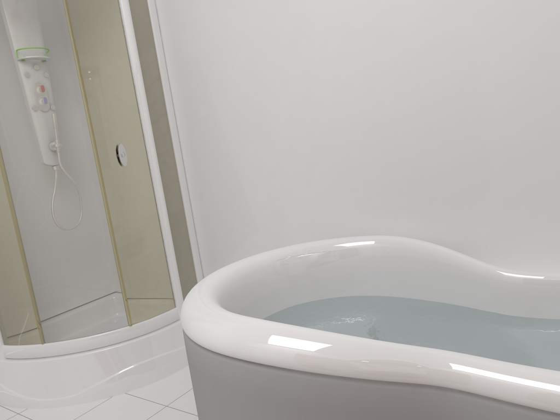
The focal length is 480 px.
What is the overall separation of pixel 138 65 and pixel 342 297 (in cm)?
146

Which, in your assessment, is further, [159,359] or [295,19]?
[159,359]

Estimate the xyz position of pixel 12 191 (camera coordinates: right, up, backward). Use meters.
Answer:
(-1.51, 0.11, -2.73)

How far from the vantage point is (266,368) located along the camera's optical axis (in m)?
1.15

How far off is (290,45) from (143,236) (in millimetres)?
1141

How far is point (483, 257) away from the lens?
1818 mm

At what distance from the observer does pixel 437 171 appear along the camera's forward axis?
1.85 metres

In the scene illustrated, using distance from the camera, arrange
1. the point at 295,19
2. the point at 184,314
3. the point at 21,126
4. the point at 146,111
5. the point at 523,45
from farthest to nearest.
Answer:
the point at 21,126 → the point at 146,111 → the point at 295,19 → the point at 523,45 → the point at 184,314

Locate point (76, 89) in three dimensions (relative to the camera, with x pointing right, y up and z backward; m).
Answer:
(-1.27, 0.76, -3.04)

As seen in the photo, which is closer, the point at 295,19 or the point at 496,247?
the point at 496,247

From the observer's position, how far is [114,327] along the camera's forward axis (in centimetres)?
294

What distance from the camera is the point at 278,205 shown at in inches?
91.6

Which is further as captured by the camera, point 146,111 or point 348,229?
point 146,111

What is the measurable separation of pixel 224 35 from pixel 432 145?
3.68ft

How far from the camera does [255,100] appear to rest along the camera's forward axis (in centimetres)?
228

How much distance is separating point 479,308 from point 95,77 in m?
1.87

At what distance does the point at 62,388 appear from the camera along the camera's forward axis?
7.48 ft

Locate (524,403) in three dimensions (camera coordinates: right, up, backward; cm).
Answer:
(48, -38, -95)

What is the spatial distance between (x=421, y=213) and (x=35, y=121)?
2106 millimetres

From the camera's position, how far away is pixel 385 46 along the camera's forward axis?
1869 millimetres

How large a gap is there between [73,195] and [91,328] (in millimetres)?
834

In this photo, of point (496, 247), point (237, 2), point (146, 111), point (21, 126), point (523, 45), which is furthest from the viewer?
point (21, 126)

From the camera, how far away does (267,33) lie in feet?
7.10
